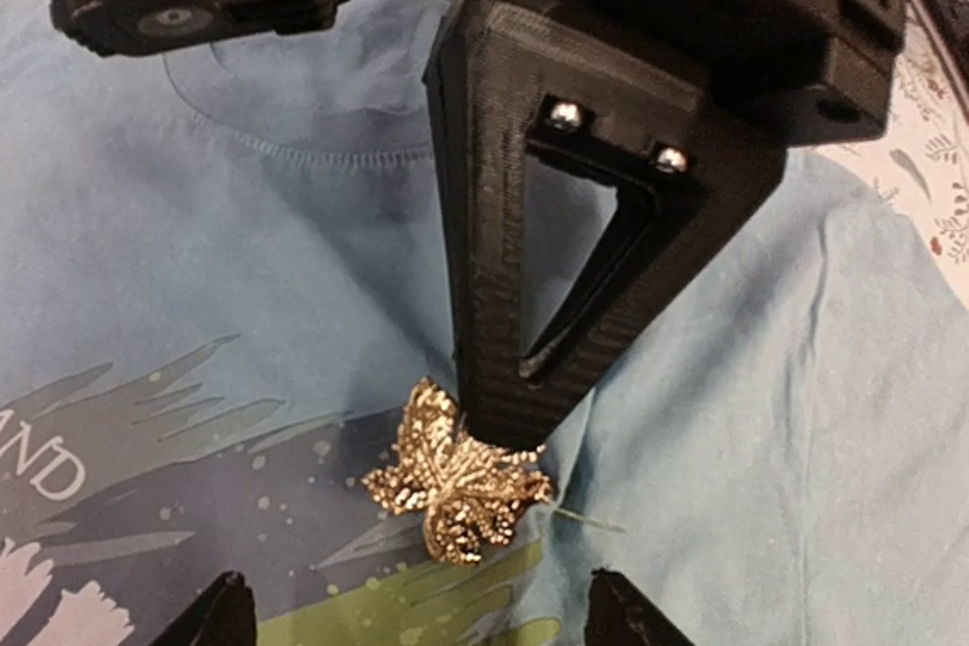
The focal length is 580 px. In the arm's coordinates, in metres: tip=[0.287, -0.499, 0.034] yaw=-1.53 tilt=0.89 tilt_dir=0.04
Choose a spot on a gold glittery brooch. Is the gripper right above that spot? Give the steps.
Gold glittery brooch: pixel (471, 487)
Going straight down, the gripper lands at: (422, 594)
Gap right in the image ≈ 0.010 m
Gap up in the image ≈ 0.023 m
Image right, in the arm's axes = (cos(yaw), sin(yaw)) = (cos(-1.53), sin(-1.53)) = (0.041, -0.999)
Image up, in the arm's axes = (-sin(yaw), cos(yaw)) = (0.999, 0.041)
Move = gap right × image right + gap up × image up = 0.010 × (0.041, -0.999) + 0.023 × (0.999, 0.041) = (0.023, -0.009) m
New position = tip + move = (0.287, -0.499) + (0.023, -0.009) = (0.310, -0.508) m
Distance to move = √(0.023² + (-0.009)²) = 0.025 m
Lined up (within 0.02 m)? 0.025 ≥ 0.02, so no
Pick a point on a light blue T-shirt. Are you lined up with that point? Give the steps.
Light blue T-shirt: pixel (165, 317)
Going straight down, the gripper lands at: (422, 594)
Gap right in the image ≈ -0.072 m
Gap up in the image ≈ 0.070 m
Image right, in the arm's axes = (cos(yaw), sin(yaw)) = (cos(-1.53), sin(-1.53)) = (0.041, -0.999)
Image up, in the arm's axes = (-sin(yaw), cos(yaw)) = (0.999, 0.041)
Move = gap right × image right + gap up × image up = -0.072 × (0.041, -0.999) + 0.070 × (0.999, 0.041) = (0.067, 0.075) m
New position = tip + move = (0.287, -0.499) + (0.067, 0.075) = (0.354, -0.424) m
Distance to move = √(0.067² + 0.075²) = 0.101 m
Lined up (within 0.02 m)? 0.101 ≥ 0.02, so no
